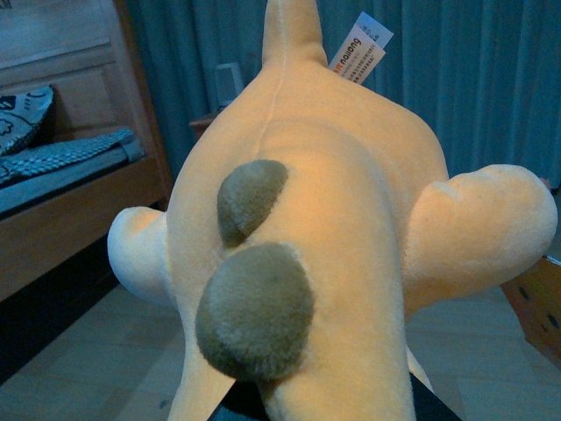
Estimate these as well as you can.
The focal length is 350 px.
Operator: Report the depth value at the surface at [507, 213]. Answer in mm. Roughly is fine.
Robot: 112
Operator: Report the depth value at the orange-yellow plush toy at [333, 202]. Answer in mm. Roughly is fine.
Robot: 70
Operator: Report the depth value at the surface at [110, 27]. Answer in mm. Roughly is fine.
Robot: 1054
Operator: Report the depth value at the surface at [498, 181]. Answer in mm. Roughly is fine.
Robot: 119
Operator: Report the depth value at the surface at [326, 213]. Answer in mm. Roughly is fine.
Robot: 68
Operator: Report the depth value at the surface at [131, 75]. Answer in mm. Roughly is fine.
Robot: 1089
Operator: Measure the surface at [480, 267] to the orange-yellow plush toy at [333, 202], straight line. Answer in mm. Roughly is fine.
Robot: 72
